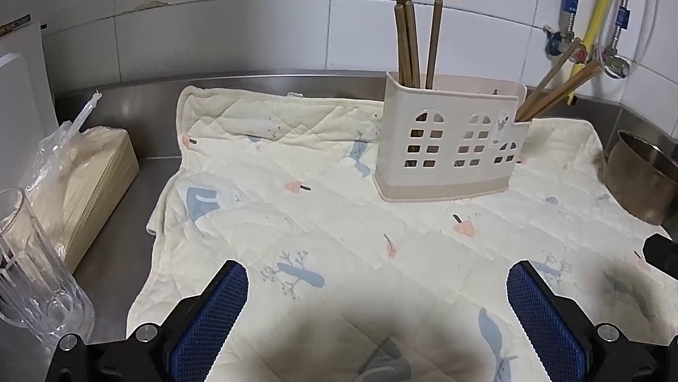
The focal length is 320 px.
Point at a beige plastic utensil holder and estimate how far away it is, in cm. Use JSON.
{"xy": [451, 140], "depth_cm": 35.8}
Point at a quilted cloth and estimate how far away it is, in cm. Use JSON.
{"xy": [378, 341], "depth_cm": 23.4}
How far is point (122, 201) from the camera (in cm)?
33.2
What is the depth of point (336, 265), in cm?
29.8
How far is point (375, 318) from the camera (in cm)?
25.3
